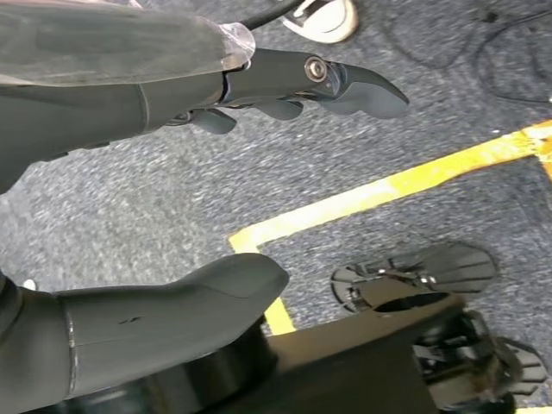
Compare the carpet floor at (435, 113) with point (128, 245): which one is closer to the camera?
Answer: The carpet floor at (435, 113).
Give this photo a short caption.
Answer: Robot parts above taped carpet
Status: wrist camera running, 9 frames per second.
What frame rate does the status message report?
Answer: 9 frames per second
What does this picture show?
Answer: Dark robot hand and body parts are seen from above a grey carpet marked with yellow tape, with part of a shoe and some cables near the top.
